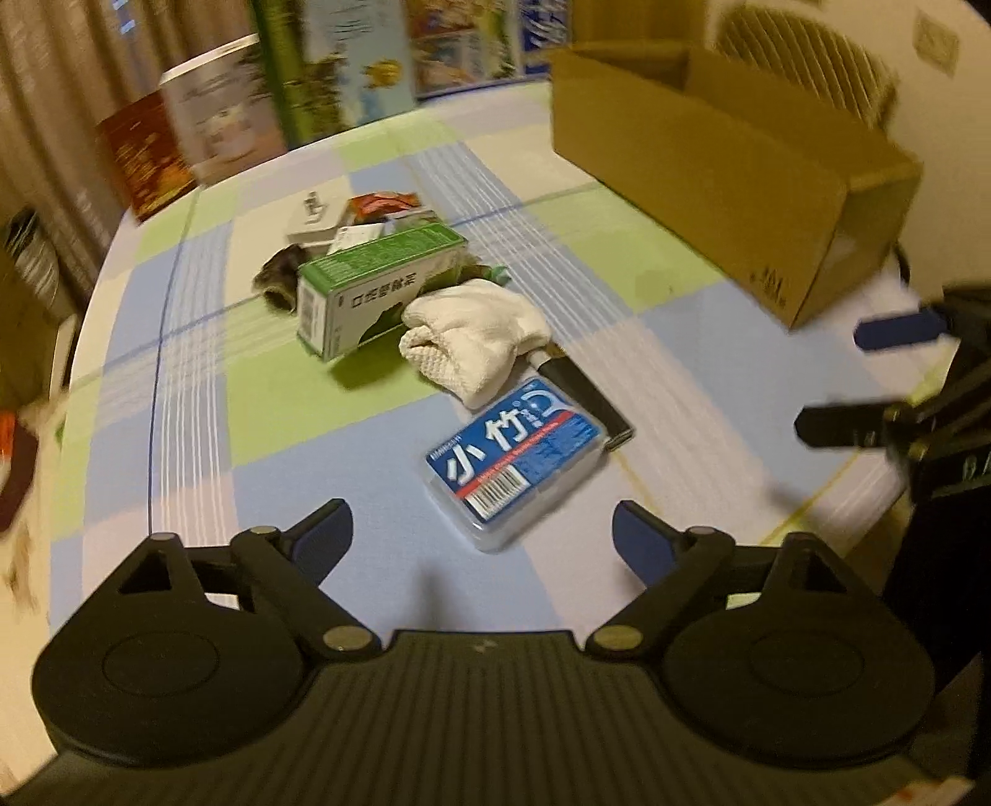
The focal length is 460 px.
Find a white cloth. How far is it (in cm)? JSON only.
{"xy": [466, 336], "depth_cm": 25.2}
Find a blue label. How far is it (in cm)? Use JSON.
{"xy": [511, 449], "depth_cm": 22.3}
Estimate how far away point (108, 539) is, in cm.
23.4
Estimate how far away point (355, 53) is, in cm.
48.7
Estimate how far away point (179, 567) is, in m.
0.070
